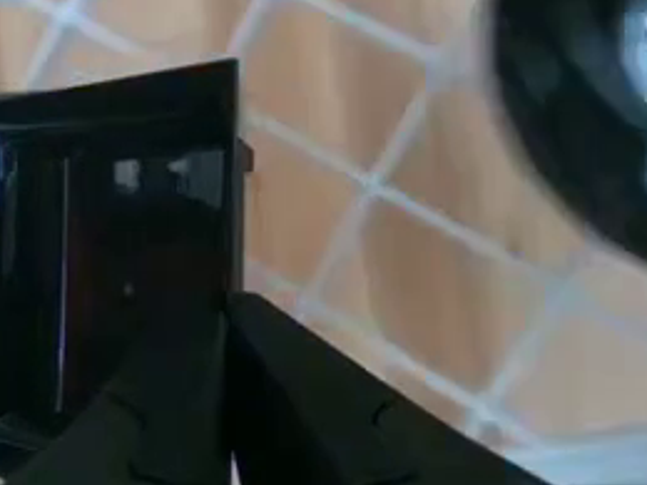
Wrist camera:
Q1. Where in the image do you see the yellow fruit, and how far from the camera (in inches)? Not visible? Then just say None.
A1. None

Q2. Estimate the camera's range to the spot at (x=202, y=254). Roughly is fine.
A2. 5 in

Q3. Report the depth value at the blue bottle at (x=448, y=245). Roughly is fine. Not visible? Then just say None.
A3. None

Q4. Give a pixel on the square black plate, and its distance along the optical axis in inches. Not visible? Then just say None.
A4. (x=73, y=282), 5 in

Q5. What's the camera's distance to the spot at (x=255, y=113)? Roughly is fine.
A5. 12 in

